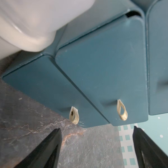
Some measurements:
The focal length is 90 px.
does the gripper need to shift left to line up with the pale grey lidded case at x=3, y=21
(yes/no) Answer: yes
